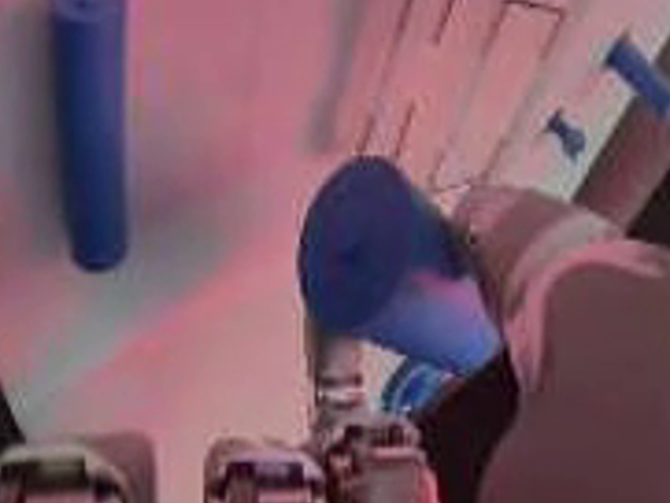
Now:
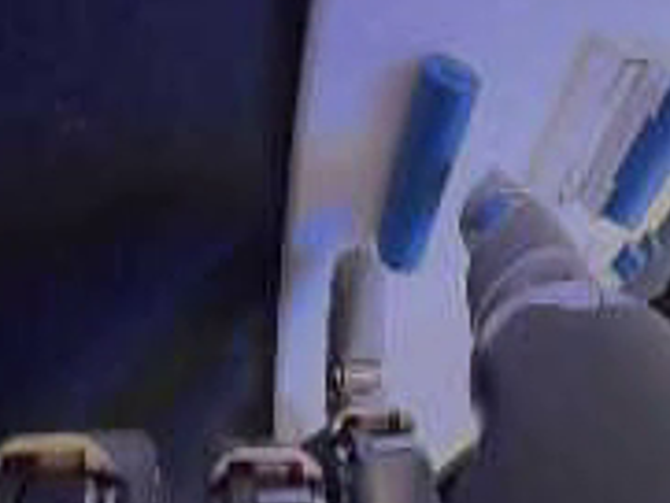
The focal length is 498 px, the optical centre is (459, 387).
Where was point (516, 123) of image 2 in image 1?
[276, 70]
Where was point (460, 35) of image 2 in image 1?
out of view
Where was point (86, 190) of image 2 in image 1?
out of view
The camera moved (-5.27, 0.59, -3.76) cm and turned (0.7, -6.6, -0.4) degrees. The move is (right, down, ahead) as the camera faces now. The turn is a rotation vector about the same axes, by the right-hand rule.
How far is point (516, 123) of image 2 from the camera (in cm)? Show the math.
Match in image 1: (276, 70)
Lens distortion: too large to triangulate
Depth by eye ≈ 15.8 cm
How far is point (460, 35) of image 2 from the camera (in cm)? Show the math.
Match in image 1: out of view, so can't triangulate
Depth by eye ≈ 11.3 cm
